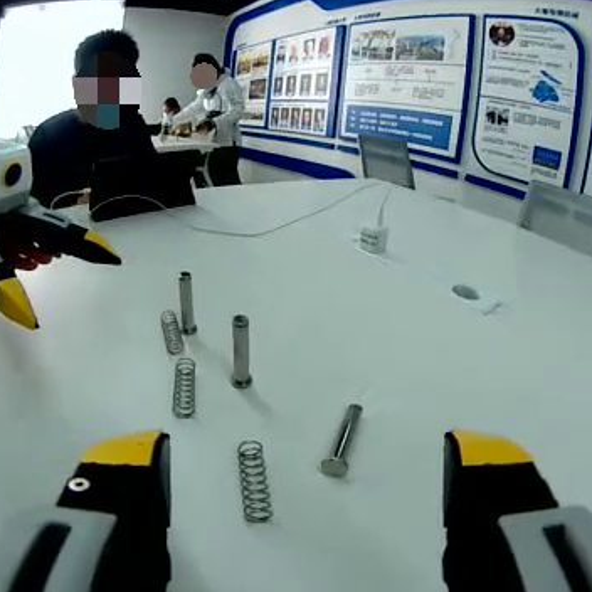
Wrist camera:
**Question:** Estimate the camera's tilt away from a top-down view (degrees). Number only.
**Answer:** 62

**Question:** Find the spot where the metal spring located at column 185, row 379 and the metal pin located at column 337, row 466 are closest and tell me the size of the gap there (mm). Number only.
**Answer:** 95

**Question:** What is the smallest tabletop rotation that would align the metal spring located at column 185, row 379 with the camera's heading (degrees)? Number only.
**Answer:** 14

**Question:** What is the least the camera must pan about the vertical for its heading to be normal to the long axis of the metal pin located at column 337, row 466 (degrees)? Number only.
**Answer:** 66

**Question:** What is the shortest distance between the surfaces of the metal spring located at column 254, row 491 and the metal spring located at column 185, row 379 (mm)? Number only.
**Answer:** 44

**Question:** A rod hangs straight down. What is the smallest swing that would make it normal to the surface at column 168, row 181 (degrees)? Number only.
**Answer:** 79

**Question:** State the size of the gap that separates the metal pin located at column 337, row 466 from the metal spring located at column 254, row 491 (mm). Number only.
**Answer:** 32

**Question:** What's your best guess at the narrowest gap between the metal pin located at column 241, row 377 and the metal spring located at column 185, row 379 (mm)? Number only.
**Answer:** 28

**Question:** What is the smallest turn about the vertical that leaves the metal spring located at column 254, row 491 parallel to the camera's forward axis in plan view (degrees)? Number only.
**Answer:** 12

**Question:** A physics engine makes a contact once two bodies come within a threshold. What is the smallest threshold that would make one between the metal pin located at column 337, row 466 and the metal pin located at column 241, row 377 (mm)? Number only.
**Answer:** 75

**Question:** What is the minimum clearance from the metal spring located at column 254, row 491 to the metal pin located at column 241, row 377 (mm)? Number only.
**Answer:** 55

